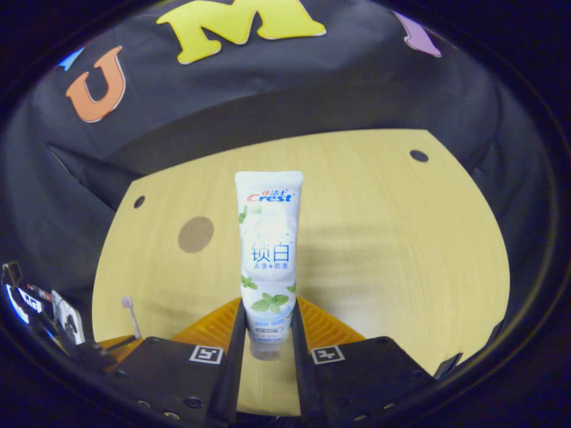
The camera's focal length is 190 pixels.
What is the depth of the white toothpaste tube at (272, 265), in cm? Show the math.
True size ≈ 3.5 cm
Endpoints: (240, 265), (295, 265)
Size in the image = 295 - 240 = 55 px
Distance from the camera = focal length * true size / size in the image = 190 * 3.5 / 55 = 12.1 cm
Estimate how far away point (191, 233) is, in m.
0.423
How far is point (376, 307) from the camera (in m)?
0.240
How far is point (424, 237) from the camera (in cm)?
27.9
